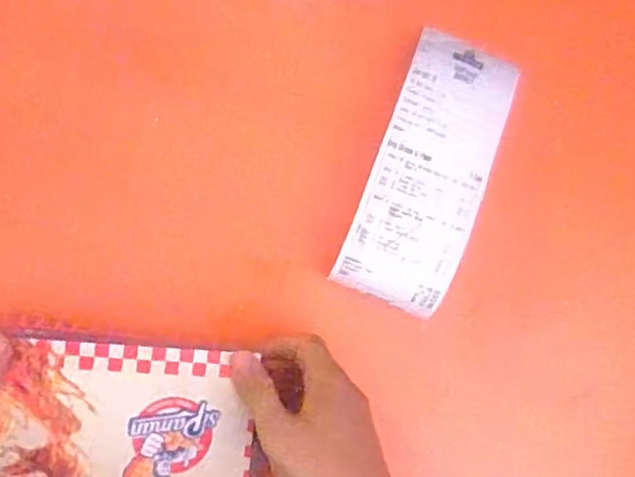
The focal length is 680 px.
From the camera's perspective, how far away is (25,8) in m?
0.54

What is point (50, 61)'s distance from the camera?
0.57 metres

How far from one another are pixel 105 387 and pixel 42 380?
0.04 m

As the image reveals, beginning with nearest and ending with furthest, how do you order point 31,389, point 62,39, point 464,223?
point 31,389
point 464,223
point 62,39

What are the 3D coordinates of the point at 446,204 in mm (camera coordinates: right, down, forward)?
(90, -23, 472)

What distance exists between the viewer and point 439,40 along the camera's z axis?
1.651ft

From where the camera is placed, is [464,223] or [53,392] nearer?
[53,392]

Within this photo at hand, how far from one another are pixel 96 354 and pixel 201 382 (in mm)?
65

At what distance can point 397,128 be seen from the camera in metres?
0.48

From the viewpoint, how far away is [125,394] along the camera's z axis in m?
0.41

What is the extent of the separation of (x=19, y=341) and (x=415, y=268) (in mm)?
255

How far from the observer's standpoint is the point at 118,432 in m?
0.41

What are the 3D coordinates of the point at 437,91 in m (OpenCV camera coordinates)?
(0.086, -0.104, 0.488)

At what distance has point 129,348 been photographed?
0.41 meters

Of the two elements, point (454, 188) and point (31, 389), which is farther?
point (454, 188)

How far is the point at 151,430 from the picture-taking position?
0.41m

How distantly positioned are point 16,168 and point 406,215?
327 mm

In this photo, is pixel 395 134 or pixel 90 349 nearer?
pixel 90 349

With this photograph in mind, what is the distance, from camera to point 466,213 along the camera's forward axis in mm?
470

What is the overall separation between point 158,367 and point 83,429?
0.189 ft

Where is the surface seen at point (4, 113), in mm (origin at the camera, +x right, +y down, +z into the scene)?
(-247, -98, 550)

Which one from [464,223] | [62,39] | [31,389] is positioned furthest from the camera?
[62,39]

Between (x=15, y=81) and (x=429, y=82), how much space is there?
12.79 inches
